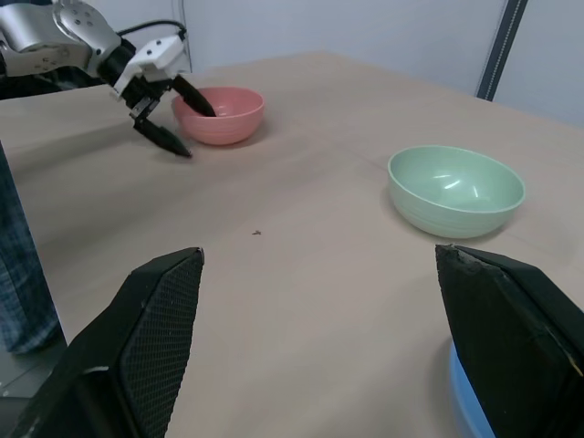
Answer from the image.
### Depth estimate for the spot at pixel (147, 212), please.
36.8cm

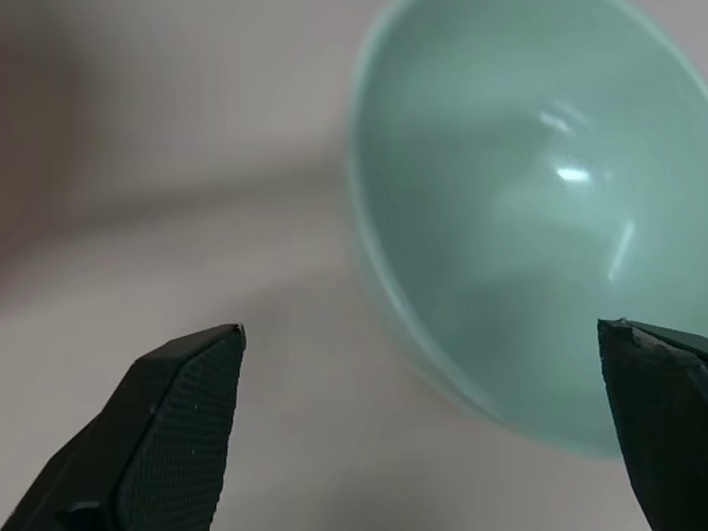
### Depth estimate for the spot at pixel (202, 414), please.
8.1cm

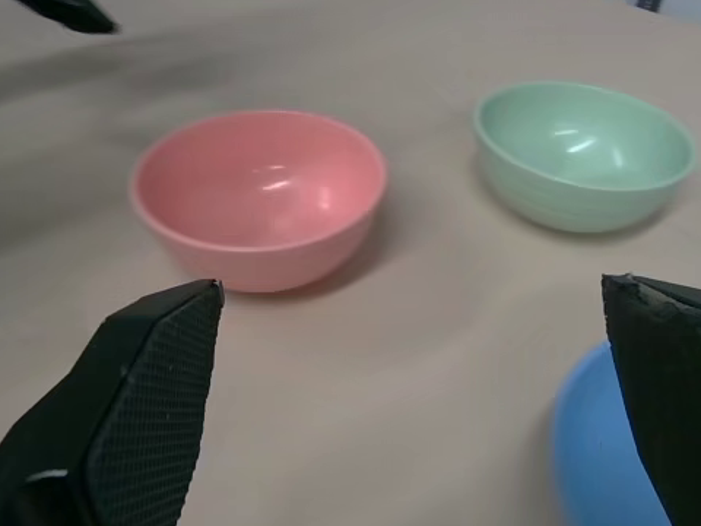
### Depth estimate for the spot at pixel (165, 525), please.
7.5cm

